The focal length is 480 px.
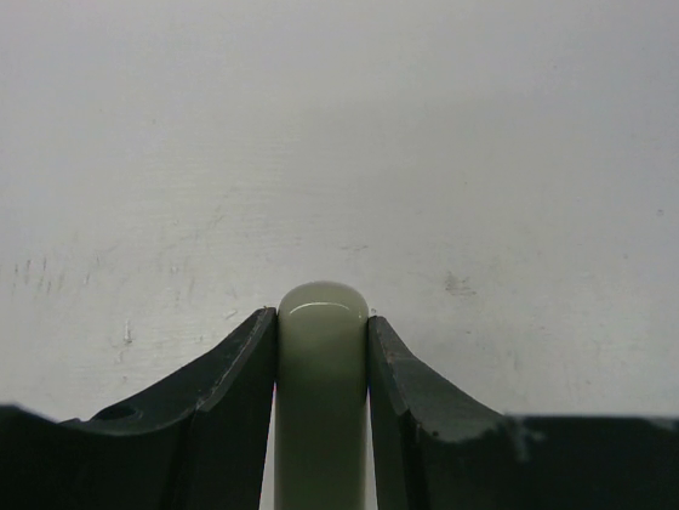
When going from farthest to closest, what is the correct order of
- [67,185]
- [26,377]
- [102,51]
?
[102,51]
[67,185]
[26,377]

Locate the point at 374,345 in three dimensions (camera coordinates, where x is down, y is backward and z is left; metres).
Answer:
(0.021, -0.111, -0.008)

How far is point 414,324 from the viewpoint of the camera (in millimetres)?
278

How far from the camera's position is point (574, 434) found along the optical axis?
3.2 centimetres

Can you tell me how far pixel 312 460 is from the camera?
0.128m

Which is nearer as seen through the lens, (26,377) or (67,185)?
(26,377)

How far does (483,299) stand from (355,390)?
17.0 cm

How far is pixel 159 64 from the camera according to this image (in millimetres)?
309

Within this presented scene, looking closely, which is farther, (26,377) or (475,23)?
(475,23)

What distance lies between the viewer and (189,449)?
55 mm

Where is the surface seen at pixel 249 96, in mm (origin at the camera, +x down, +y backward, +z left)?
(-101, -306, 58)

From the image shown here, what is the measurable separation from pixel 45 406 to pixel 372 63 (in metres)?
0.285

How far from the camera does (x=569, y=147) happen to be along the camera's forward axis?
307 millimetres

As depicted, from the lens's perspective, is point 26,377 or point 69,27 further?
point 69,27

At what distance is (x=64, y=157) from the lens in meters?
0.292

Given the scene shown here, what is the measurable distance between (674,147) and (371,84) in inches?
7.92

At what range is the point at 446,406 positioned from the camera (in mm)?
78

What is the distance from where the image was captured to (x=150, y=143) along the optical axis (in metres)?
0.296

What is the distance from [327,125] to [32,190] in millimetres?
185

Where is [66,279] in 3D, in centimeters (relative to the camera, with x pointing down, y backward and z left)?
(1.5, -27.6, 16.0)

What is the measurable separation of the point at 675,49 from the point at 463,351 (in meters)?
0.256

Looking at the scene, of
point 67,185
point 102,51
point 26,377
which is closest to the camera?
point 26,377

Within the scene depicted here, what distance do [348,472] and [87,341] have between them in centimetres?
20.2
